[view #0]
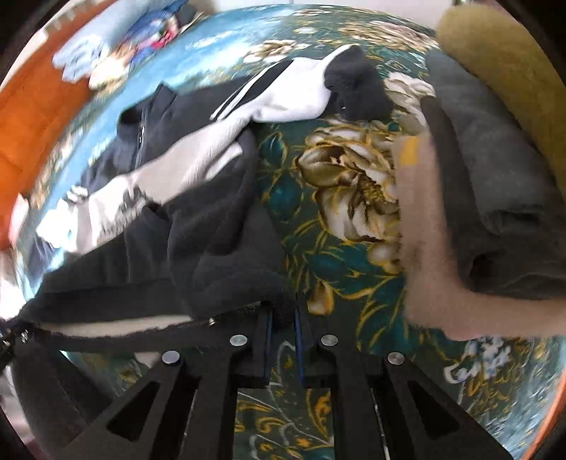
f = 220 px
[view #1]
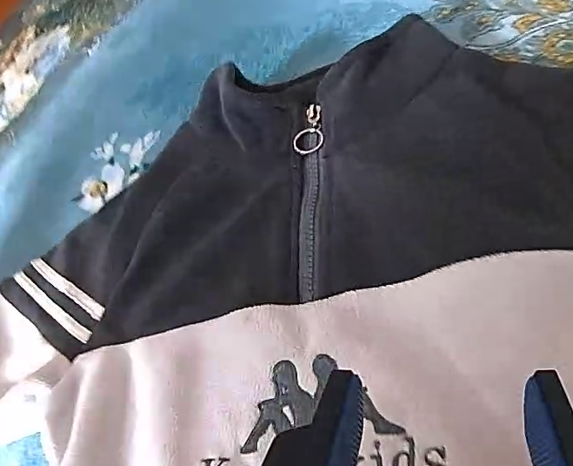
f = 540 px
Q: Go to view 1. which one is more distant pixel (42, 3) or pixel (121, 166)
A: pixel (42, 3)
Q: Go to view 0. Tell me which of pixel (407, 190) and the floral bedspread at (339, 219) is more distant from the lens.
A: floral bedspread at (339, 219)
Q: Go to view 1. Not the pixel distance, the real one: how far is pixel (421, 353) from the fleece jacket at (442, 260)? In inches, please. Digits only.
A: 1.8
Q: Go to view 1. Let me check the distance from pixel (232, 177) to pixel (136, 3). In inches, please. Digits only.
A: 17.6
